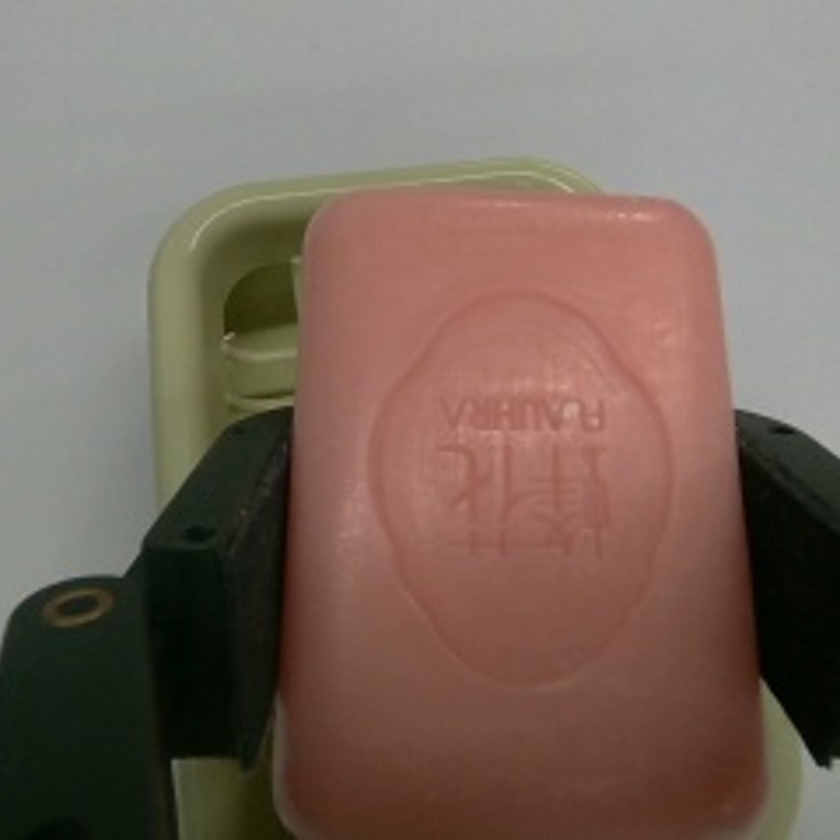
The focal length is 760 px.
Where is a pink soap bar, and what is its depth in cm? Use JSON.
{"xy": [519, 663], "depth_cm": 6.9}
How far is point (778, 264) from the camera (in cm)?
17.5
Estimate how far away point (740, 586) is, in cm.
7.6
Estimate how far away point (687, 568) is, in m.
0.073
